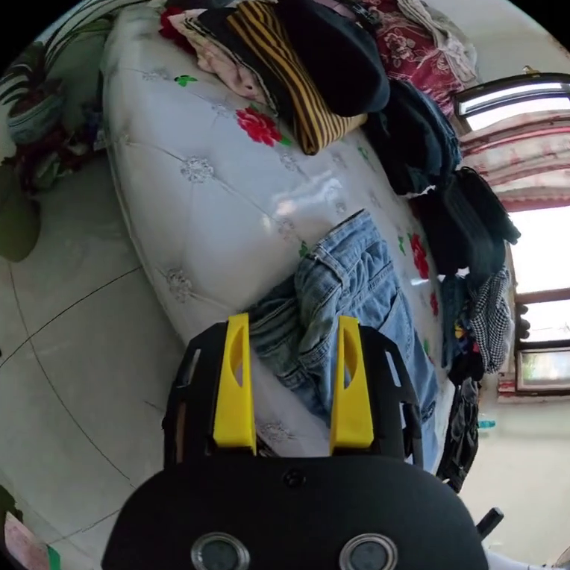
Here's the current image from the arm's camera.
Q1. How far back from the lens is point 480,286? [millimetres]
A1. Maybe 521 millimetres.

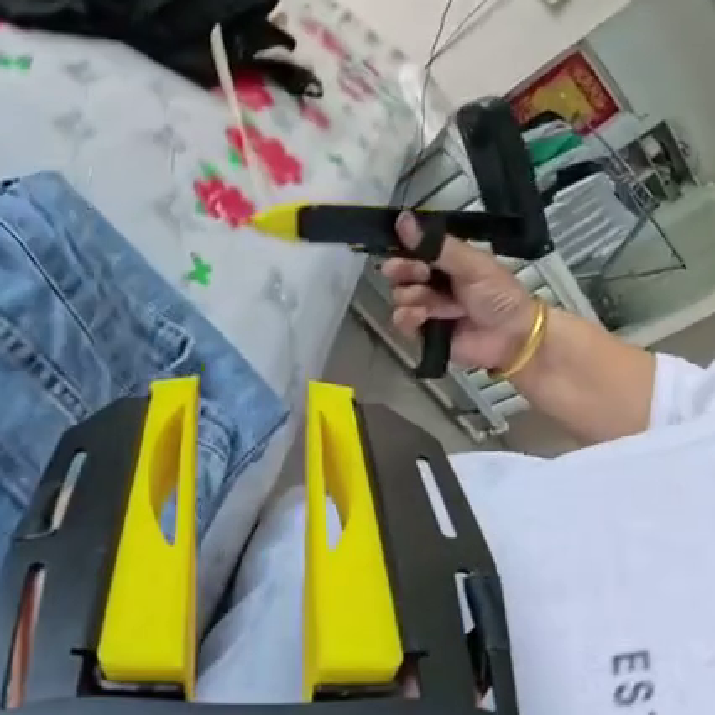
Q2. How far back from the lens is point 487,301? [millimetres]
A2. Maybe 350 millimetres.

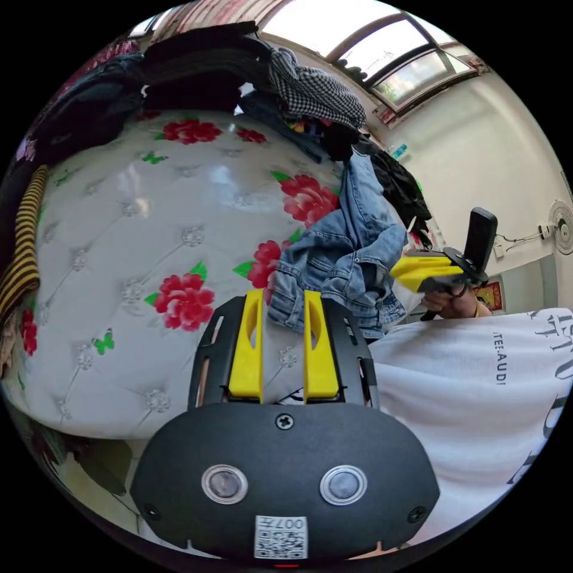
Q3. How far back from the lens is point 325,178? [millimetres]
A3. Maybe 442 millimetres.

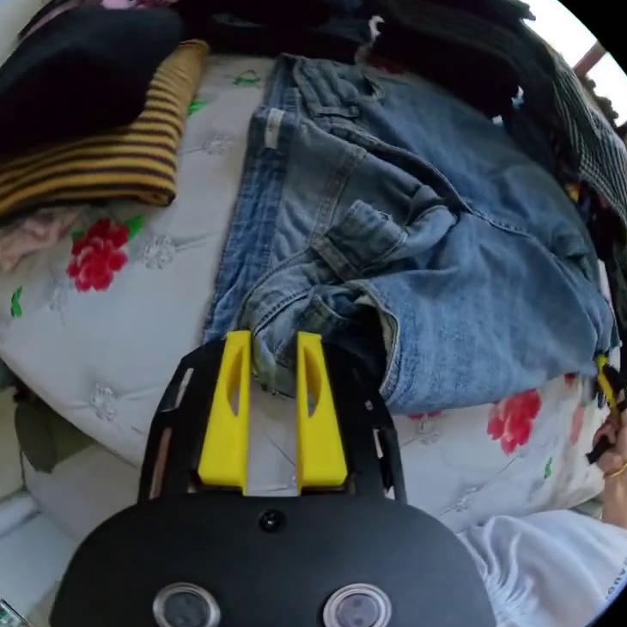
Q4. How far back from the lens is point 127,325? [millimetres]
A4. Maybe 160 millimetres.

